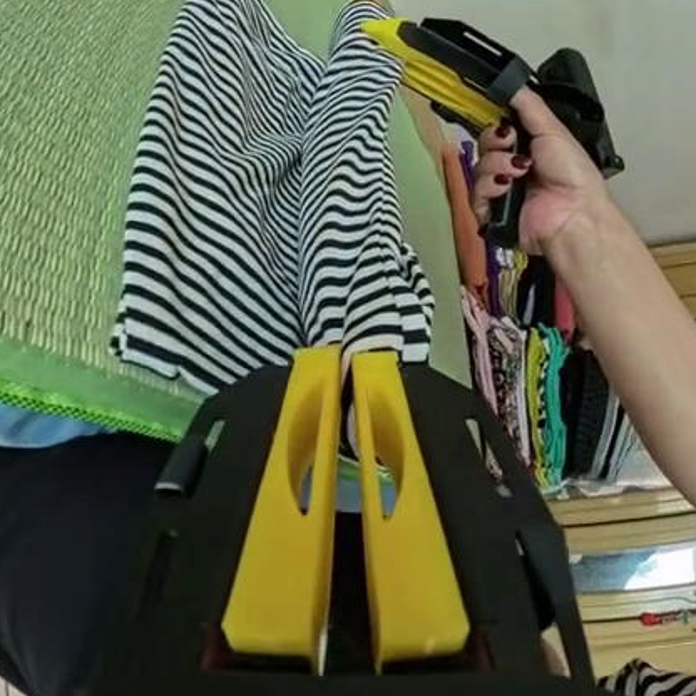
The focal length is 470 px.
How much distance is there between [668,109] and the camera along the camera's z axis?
4.559 feet

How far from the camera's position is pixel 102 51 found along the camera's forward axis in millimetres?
257

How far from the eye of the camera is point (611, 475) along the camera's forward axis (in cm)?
160.5

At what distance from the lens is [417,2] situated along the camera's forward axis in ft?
3.839

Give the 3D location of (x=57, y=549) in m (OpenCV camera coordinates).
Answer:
(-0.161, 0.110, 0.217)

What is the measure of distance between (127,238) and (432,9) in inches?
54.47

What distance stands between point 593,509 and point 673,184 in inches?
59.66

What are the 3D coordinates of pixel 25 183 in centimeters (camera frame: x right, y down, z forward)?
(-16.3, -8.5, 19.9)

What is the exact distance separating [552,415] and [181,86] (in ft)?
4.110

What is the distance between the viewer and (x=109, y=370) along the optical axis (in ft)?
0.741

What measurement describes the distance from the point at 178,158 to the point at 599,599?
7.671ft

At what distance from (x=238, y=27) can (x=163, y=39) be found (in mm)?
102

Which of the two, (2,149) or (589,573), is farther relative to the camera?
(589,573)

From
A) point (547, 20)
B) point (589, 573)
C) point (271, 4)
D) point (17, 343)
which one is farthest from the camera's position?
point (589, 573)

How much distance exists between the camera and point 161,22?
0.317m

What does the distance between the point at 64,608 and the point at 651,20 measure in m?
1.835

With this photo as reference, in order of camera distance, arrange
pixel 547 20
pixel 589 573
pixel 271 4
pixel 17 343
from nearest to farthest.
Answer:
pixel 17 343, pixel 271 4, pixel 547 20, pixel 589 573

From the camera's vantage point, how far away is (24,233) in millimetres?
195

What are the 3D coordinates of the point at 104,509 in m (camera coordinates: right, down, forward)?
(-0.139, 0.091, 0.238)

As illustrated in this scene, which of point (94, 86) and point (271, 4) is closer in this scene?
point (94, 86)

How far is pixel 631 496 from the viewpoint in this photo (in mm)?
1865

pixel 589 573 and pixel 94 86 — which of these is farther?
pixel 589 573

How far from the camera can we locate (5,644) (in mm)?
202
